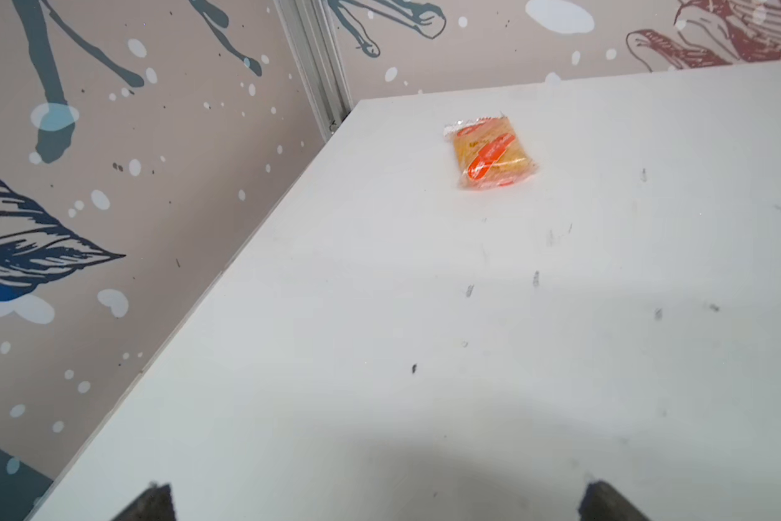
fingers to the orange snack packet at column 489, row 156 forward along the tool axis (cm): 26.1
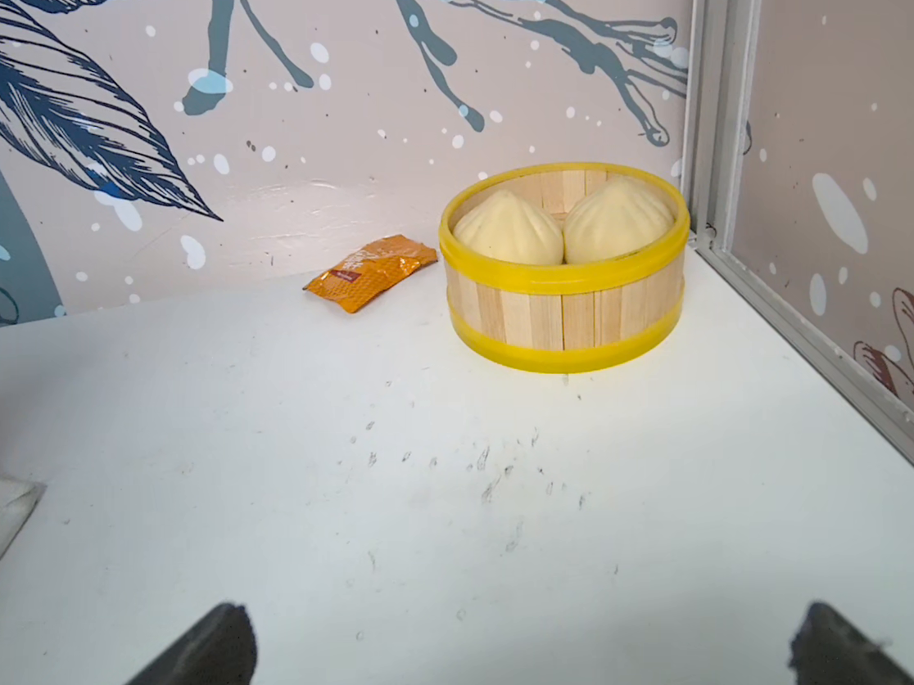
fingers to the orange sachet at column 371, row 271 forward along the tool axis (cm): 33.9
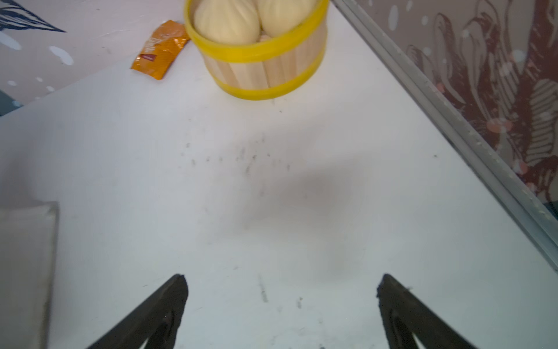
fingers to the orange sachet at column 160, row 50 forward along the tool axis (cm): 26.6
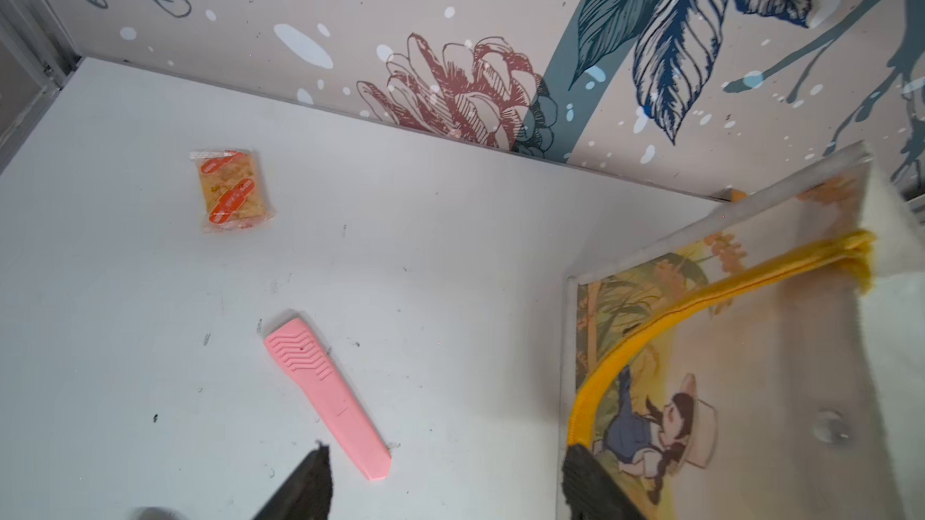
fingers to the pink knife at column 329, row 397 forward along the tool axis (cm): 14.9
